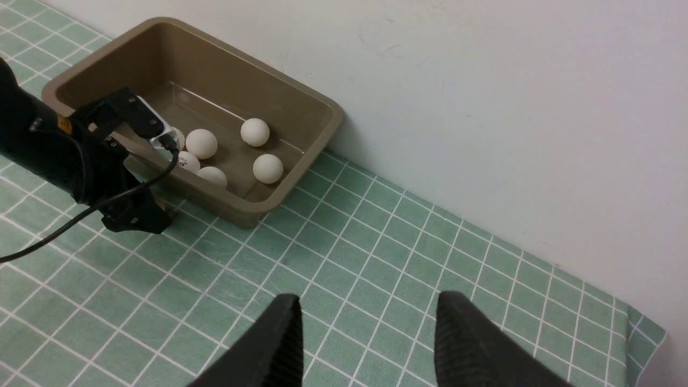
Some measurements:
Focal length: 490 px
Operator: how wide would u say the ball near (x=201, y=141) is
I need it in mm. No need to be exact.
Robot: 40 millimetres
